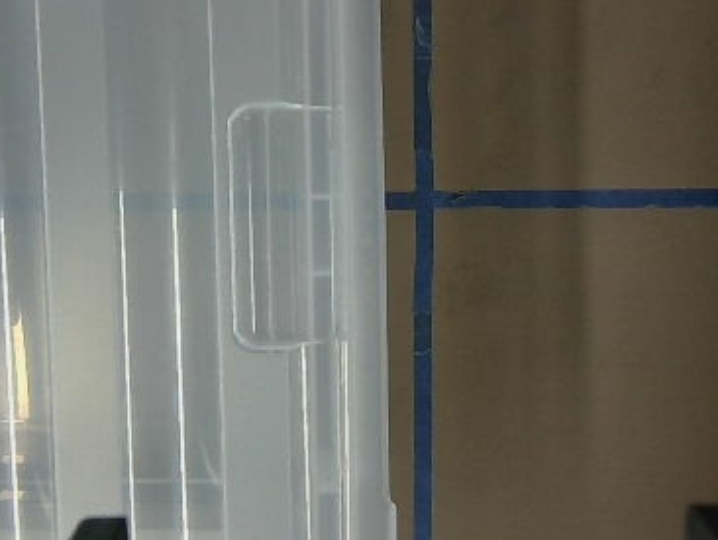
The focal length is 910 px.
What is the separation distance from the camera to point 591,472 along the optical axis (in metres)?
0.517

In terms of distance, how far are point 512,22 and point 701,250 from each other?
16.1 centimetres

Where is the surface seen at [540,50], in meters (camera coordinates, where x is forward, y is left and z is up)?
(0.482, -0.098, 0.118)

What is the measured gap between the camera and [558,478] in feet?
1.697

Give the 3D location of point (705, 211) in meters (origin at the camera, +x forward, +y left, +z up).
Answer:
(0.494, -0.188, 0.032)

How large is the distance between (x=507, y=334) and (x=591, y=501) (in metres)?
0.105

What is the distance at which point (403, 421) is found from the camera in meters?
0.515

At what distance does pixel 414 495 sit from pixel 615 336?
0.466 feet

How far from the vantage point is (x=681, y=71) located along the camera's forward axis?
1.585 ft

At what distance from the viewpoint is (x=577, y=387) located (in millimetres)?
510

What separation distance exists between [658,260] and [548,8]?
149mm

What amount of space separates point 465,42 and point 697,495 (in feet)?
0.924

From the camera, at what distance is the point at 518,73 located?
0.484 metres

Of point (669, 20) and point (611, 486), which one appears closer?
point (669, 20)

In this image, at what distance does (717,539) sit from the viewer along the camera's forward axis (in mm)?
138

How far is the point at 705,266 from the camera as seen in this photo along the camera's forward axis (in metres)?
0.499

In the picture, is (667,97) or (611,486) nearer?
(667,97)

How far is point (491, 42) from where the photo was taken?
1.581 feet

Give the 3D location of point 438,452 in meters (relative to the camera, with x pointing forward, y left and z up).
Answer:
(0.516, -0.044, -0.101)

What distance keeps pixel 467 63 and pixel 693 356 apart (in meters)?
0.203
